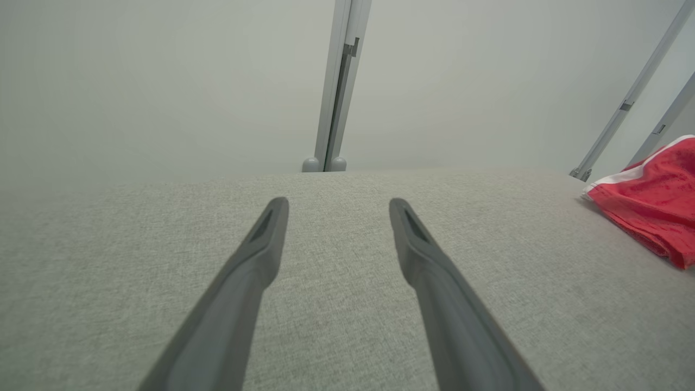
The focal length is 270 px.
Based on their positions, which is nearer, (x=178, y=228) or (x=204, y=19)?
(x=178, y=228)

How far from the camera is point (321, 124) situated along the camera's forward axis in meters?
0.58

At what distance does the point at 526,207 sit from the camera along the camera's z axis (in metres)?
0.33

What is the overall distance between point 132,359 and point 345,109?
53.9 centimetres

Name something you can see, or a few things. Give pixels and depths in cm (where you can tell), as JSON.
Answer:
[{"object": "garment", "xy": [651, 201]}, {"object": "metal post", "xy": [339, 81], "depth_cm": 56.3}]

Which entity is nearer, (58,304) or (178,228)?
(58,304)

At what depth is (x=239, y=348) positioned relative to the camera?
6.1cm

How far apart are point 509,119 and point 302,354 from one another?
0.85m

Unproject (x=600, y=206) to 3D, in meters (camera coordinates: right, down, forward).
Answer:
(0.366, 0.025, 0.368)

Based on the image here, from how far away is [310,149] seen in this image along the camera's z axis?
1.990 ft

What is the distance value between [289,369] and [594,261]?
30.1cm

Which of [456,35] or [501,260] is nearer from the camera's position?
[501,260]

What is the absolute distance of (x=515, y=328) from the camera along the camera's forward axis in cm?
17.2

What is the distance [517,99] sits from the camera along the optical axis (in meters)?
0.73

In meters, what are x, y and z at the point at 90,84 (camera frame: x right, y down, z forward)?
(-0.411, -0.169, 0.405)

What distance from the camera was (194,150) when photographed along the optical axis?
519mm

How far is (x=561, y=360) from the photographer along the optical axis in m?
0.16

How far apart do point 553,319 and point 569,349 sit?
0.02 m
